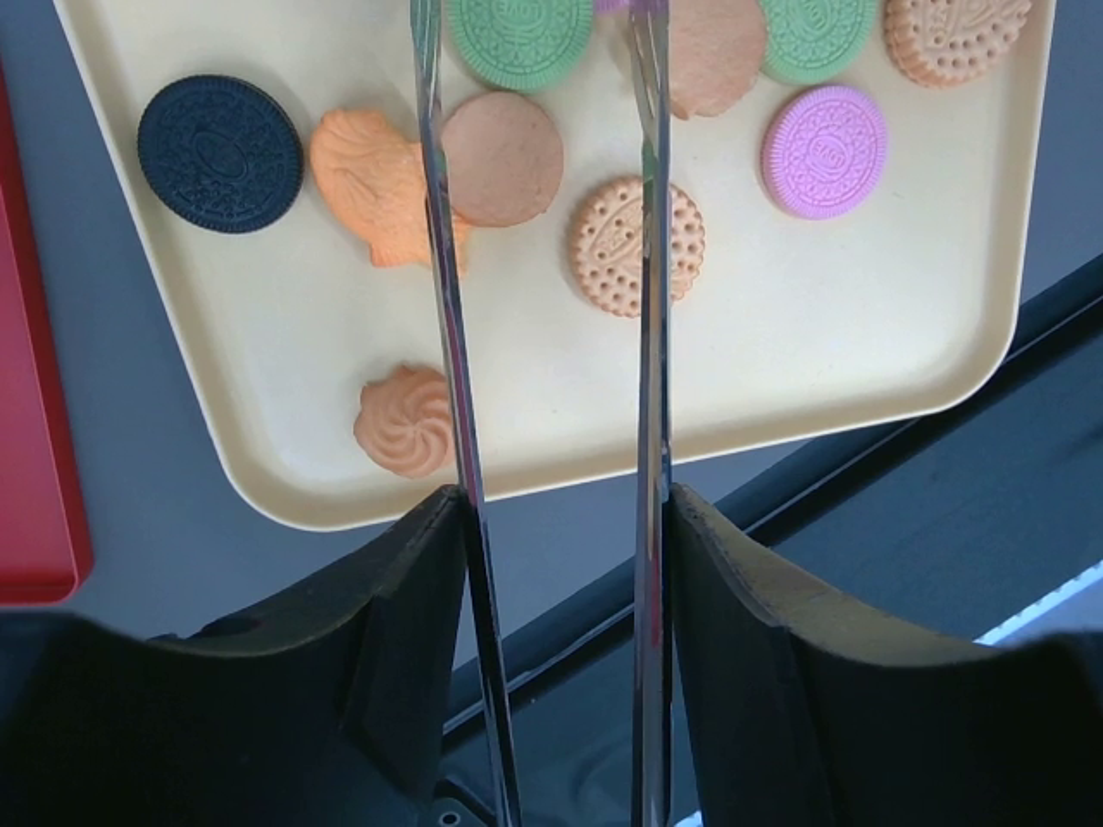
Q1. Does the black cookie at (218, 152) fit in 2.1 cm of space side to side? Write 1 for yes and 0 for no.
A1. 0

